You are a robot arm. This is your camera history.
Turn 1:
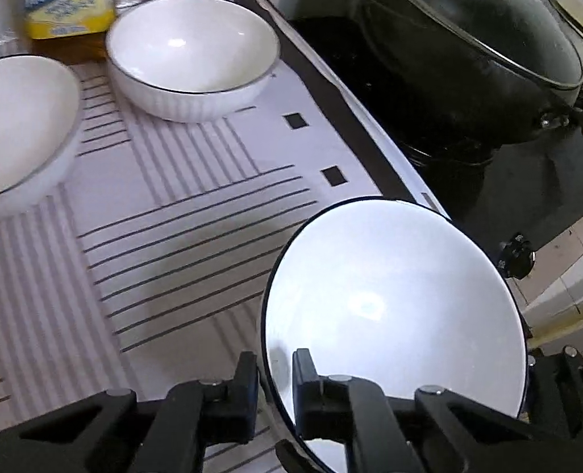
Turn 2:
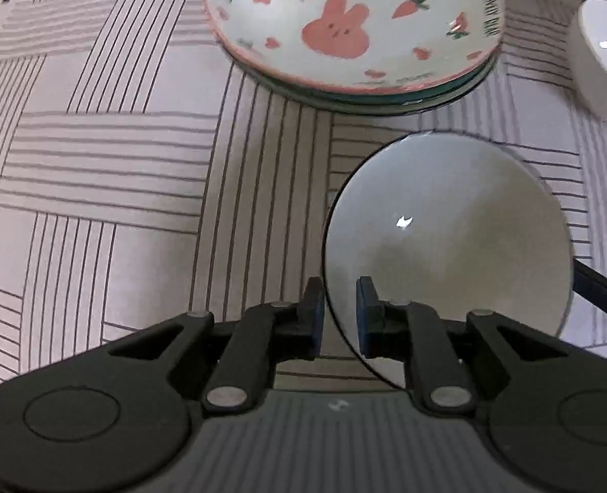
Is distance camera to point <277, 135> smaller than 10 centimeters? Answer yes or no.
No

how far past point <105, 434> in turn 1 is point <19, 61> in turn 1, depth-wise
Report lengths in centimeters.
16 centimeters

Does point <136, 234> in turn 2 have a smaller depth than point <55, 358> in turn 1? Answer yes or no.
No

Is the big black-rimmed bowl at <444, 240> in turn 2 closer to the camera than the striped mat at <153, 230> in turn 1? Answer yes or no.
Yes

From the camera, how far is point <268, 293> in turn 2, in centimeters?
20 centimeters

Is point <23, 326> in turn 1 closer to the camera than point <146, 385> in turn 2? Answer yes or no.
No

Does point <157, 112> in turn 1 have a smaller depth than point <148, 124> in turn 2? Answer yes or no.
No

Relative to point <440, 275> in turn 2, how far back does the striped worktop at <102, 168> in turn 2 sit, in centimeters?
3 centimeters

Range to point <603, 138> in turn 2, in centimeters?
22 centimeters

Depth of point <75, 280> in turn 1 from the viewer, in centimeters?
20 centimeters

